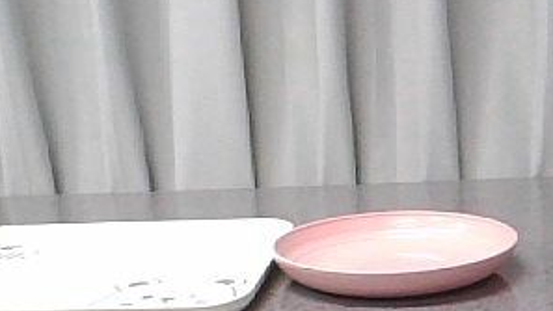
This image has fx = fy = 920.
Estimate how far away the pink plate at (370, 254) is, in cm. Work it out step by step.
Physical size ≈ 19.2 cm
Edge pixels: (276, 254), (509, 254)
Apparent size = 509 − 276 = 233 px
Depth = focal length × physical size / apparent size = 920 × 19.2 / 233 = 75.8 cm
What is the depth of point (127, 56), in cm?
112.0
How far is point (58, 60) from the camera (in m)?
1.134
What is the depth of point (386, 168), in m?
1.156
